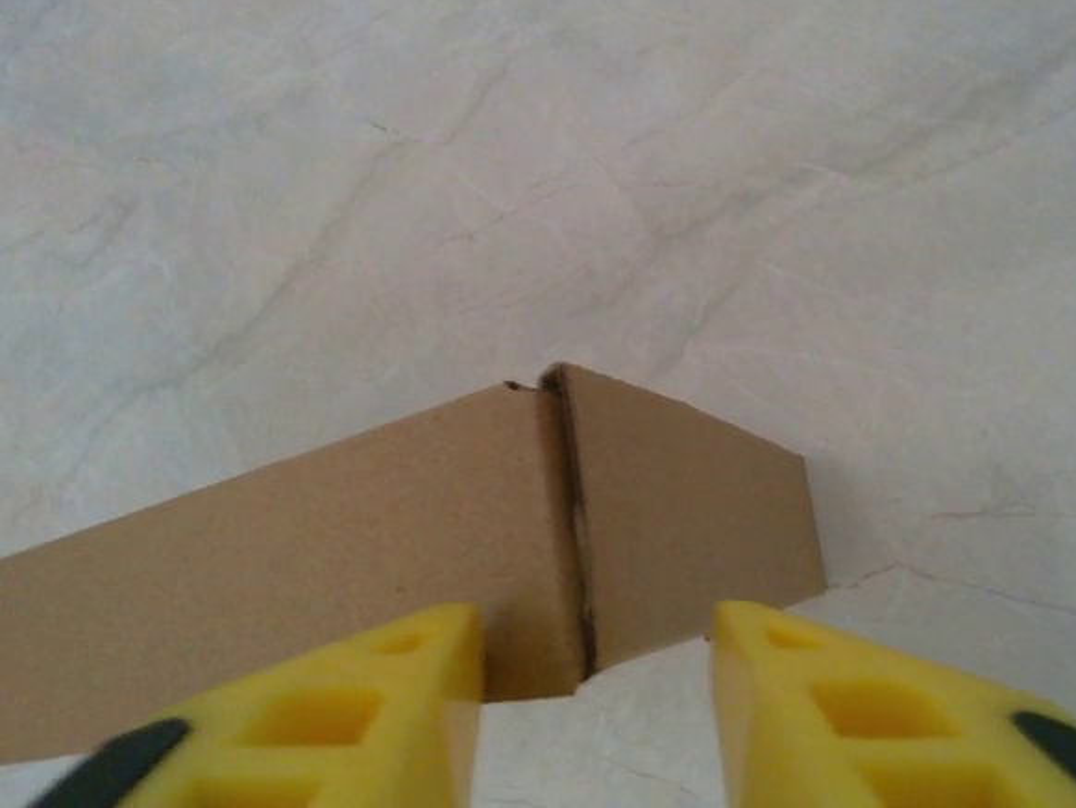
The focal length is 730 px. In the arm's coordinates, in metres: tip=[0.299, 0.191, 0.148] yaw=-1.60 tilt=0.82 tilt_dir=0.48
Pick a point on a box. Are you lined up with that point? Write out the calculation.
Box: at (585, 507)
Spot straight below the gripper: (598, 639)
Gap right in the image ~ -0.002 m
Gap up in the image ~ 0.017 m
Image right, in the arm's axes = (cos(yaw), sin(yaw)) = (cos(-1.60), sin(-1.60)) = (-0.029, -1.000)
Image up, in the arm's axes = (-sin(yaw), cos(yaw)) = (1.000, -0.029)
Move = gap right * image right + gap up * image up = -0.002 * (-0.029, -1.000) + 0.017 * (1.000, -0.029) = (0.017, 0.002) m
Goal = tip + move = (0.299, 0.191) + (0.017, 0.002) = (0.316, 0.193) m
Length of the move = sqrt(0.017**2 + 0.002**2) = 0.017 m
Lined up (within 0.02 m)? 0.017 < 0.02, so yes
